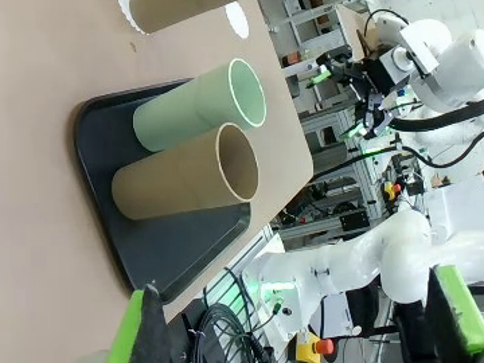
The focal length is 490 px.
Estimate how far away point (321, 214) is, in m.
2.919
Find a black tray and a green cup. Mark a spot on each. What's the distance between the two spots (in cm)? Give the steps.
Black tray: at (162, 252), depth ≈ 61.0 cm
Green cup: at (227, 94), depth ≈ 55.3 cm
Gap in the image plane ≈ 21.6 cm
Depth gap = 61.0 - 55.3 = 5.7 cm
Distance = sqrt(gap in the image plane^2 + depth gap^2) = sqrt(21.6^2 + 5.7^2) = 22.3 cm
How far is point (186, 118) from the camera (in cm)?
58.7
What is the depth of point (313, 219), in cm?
291.5
